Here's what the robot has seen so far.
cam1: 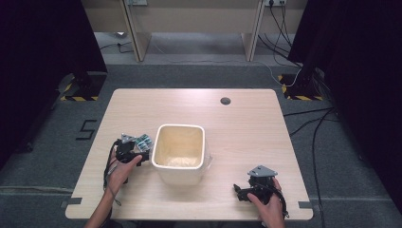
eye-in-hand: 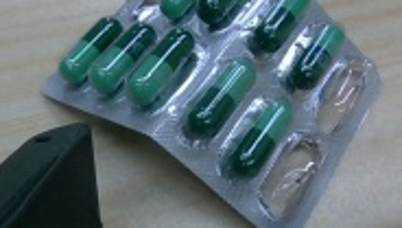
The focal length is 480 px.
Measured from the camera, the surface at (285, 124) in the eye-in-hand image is 12 centimetres away.
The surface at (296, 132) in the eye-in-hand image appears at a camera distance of 12 centimetres.
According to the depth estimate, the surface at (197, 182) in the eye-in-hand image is 12 centimetres from the camera.
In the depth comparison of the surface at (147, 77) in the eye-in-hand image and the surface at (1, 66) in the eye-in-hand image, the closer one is the surface at (147, 77) in the eye-in-hand image.
